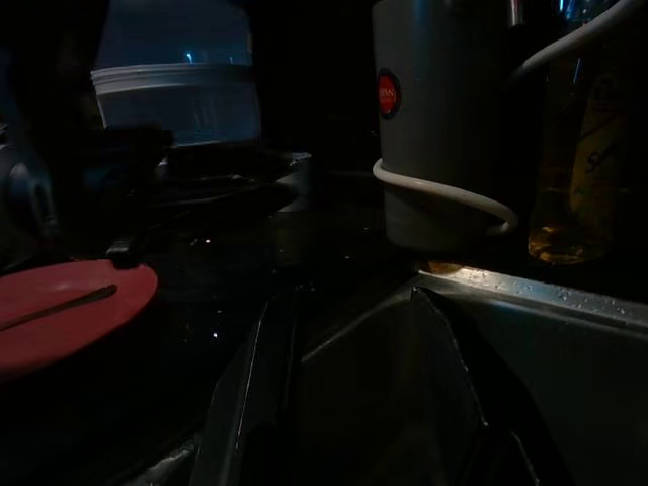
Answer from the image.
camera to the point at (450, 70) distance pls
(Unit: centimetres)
36.2cm
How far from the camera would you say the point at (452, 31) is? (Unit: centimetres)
35.2cm
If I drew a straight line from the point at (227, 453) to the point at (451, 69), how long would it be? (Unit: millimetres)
372mm
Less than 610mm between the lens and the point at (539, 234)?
yes
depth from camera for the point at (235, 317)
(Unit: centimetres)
33.5cm
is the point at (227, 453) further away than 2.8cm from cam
yes
